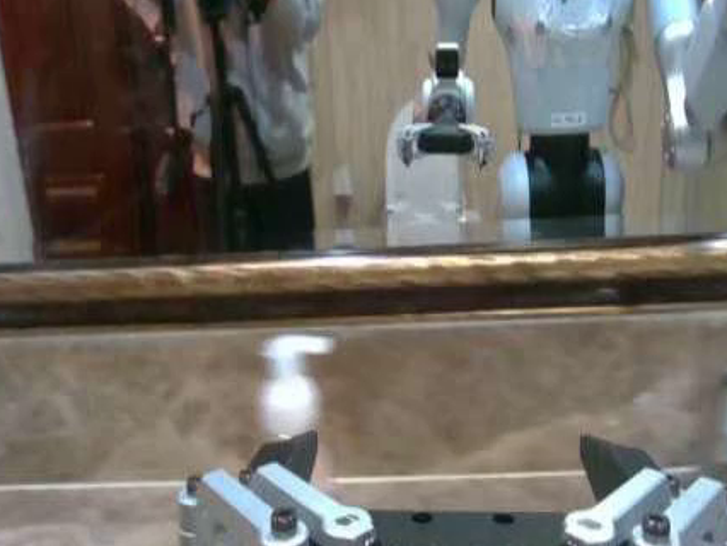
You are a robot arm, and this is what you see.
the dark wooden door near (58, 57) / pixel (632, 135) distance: 232 centimetres
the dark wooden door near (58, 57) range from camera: 177 centimetres
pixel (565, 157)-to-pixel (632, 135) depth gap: 145 centimetres
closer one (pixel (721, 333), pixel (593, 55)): pixel (721, 333)
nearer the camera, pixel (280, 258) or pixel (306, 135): pixel (280, 258)
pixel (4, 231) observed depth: 112 centimetres
